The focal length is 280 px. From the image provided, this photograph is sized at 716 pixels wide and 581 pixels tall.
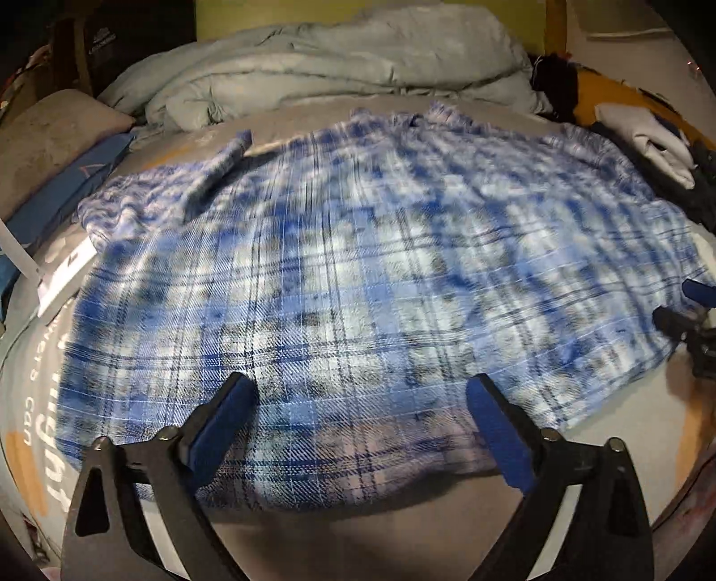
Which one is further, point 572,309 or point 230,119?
point 230,119

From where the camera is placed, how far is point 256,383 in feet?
0.375

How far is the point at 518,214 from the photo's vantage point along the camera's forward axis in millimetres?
180

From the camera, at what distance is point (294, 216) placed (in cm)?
19.3

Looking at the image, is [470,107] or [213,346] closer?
[213,346]

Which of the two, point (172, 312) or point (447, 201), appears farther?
point (447, 201)

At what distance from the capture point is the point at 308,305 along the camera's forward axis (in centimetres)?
14.2

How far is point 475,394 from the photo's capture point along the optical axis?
9.6 centimetres

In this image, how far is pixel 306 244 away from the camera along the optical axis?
0.563 ft

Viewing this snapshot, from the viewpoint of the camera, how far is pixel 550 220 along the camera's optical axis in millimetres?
168

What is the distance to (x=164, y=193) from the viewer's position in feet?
0.887

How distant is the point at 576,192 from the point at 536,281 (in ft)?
0.631

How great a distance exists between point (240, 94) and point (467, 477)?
2.414ft

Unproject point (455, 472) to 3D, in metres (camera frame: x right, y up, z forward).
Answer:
(0.040, -0.070, 0.090)

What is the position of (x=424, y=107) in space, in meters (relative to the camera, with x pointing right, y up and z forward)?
(0.142, 0.401, 0.462)

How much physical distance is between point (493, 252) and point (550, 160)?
0.272 metres

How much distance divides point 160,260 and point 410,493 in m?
0.192
